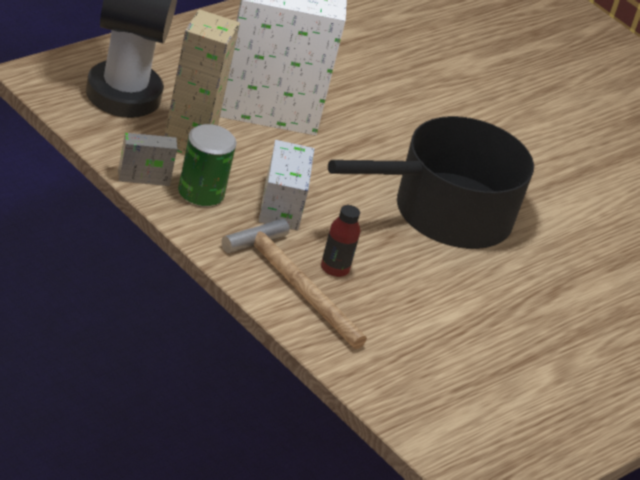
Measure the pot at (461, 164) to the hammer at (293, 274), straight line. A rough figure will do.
0.4 m

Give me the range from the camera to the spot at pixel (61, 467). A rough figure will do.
3.7 m

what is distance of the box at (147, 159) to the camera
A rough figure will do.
3.2 m

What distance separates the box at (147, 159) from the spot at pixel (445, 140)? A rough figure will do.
0.5 m

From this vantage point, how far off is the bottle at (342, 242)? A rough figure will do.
3.1 m

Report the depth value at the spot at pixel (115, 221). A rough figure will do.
4.2 m

